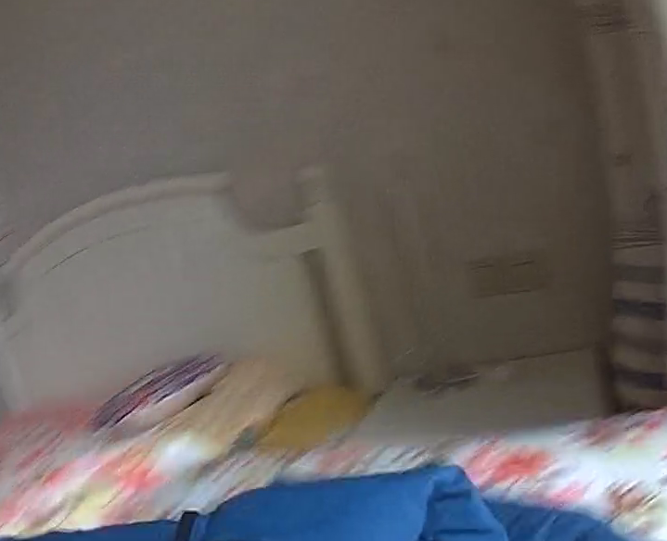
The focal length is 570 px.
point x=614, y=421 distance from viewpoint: 0.54 metres
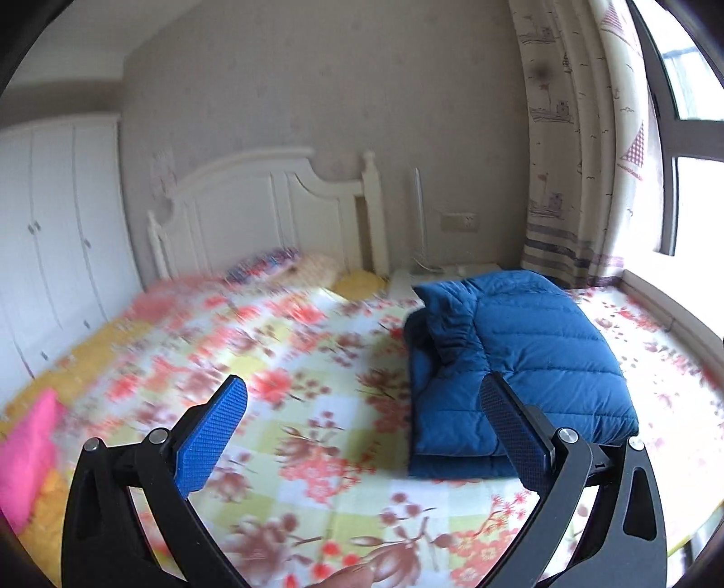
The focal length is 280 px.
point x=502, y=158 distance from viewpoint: 1.07 metres
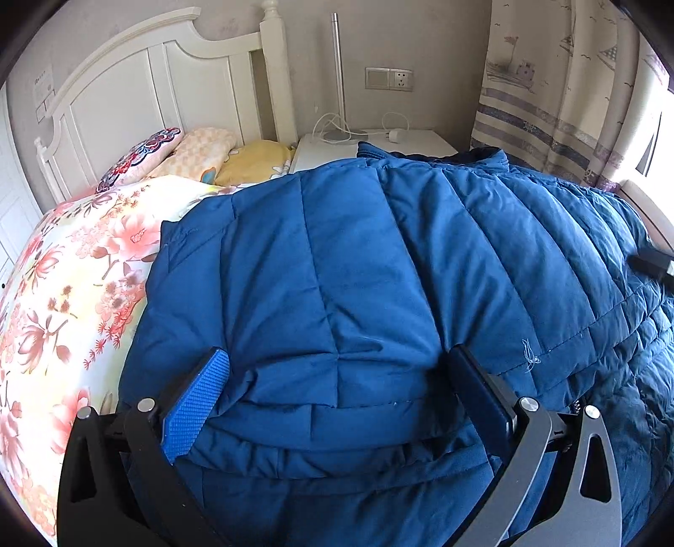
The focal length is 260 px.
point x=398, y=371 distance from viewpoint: 0.11 metres
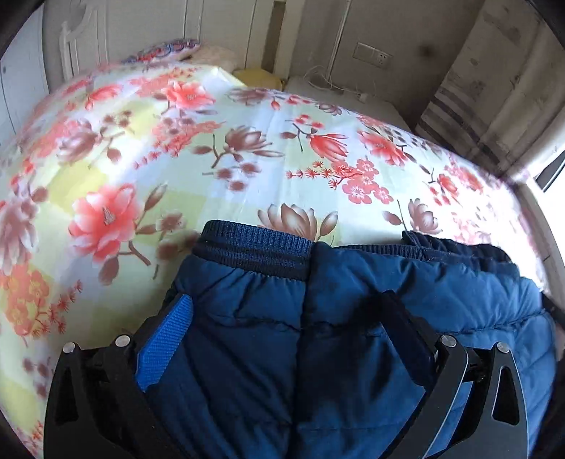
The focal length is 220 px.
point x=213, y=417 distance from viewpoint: 0.08 metres
